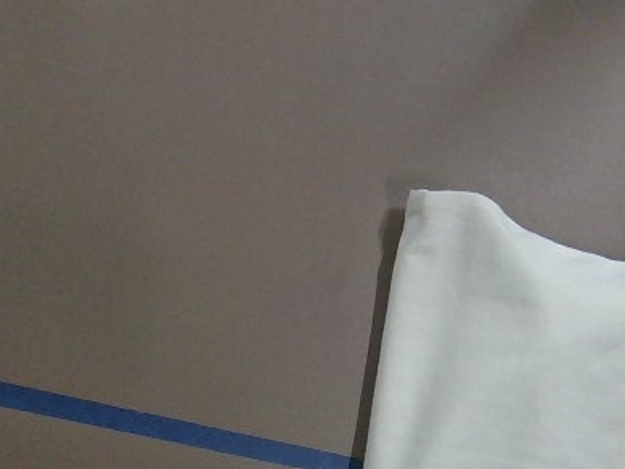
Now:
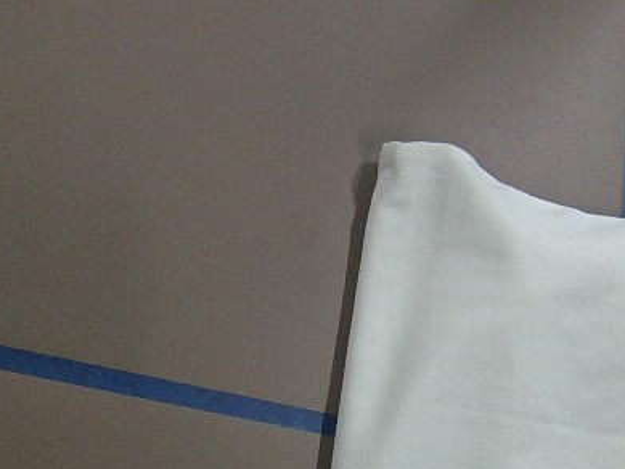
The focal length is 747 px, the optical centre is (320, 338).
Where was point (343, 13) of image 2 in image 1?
[371, 61]
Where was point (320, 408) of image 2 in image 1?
[346, 453]
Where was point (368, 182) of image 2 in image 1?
[395, 227]
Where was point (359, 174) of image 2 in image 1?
[385, 219]
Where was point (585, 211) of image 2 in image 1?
[610, 258]
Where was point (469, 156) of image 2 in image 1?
[496, 205]
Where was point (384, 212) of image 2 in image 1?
[411, 259]
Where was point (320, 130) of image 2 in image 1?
[349, 177]
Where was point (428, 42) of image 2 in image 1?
[454, 89]
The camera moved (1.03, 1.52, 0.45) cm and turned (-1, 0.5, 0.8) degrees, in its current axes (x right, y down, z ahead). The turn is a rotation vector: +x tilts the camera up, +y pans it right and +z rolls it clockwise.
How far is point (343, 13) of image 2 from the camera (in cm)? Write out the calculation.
In image 1: (371, 61)
Lens distortion: small
With the camera's turn undone = (371, 61) rotated by (1, -0.5, -0.8) degrees = (361, 46)
Shift in y = 46 - 13 = 33 px
Pixels from centre = 46 - 338 = -292 px
Depth = (focal length * move down - pixels from centre * move ahead) / shift = (747 * 1.52 - (-292) * 0.45) / 33 = (1135.44 - (-131.4)) / 33 = 1266.84 / 33 = 38.4 cm
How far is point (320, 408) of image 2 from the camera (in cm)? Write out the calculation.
In image 1: (346, 453)
Lens distortion: small
With the camera's turn undone = (346, 453) rotated by (1, -0.5, -0.8) degrees = (341, 439)
Shift in y = 439 - 408 = 31 px
Pixels from centre = 439 - 338 = 101 px
Depth = (focal length * move down - pixels from centre * move ahead) / shift = (747 * 1.52 - 101 * 0.45) / 31 = (1135.44 - 45.45) / 31 = 1089.99 / 31 = 35.2 cm
